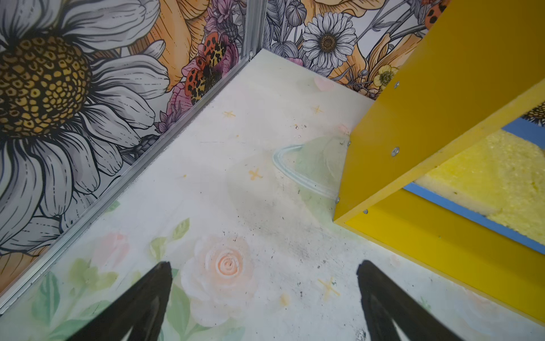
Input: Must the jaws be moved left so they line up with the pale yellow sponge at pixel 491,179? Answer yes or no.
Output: No.
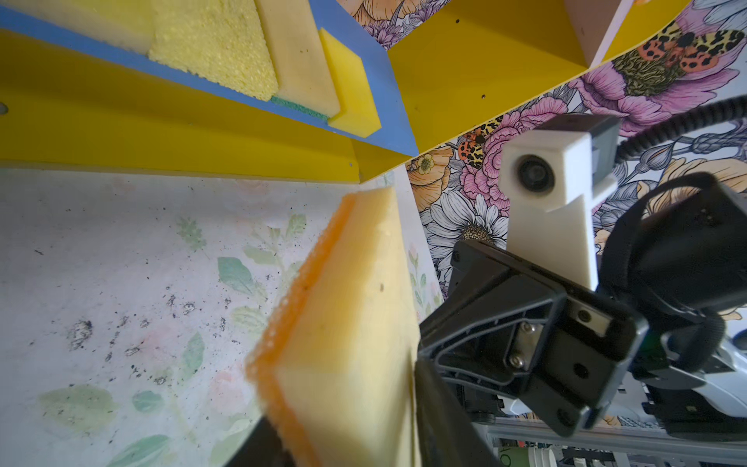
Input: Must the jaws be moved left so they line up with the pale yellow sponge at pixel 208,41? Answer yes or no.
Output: Yes.
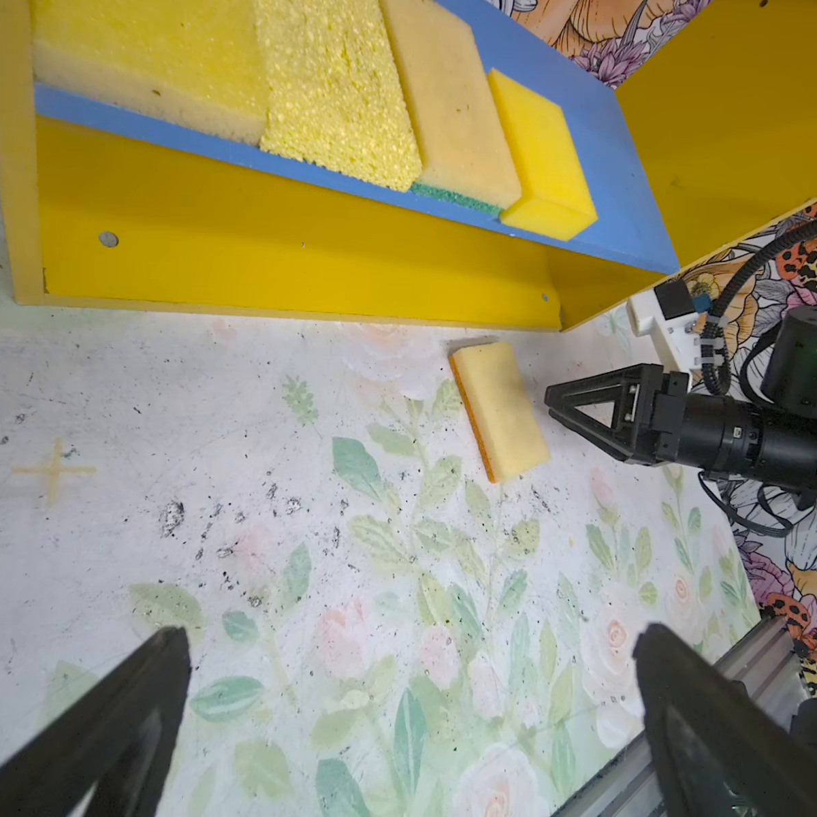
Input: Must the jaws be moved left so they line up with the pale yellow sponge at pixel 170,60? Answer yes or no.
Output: Yes.
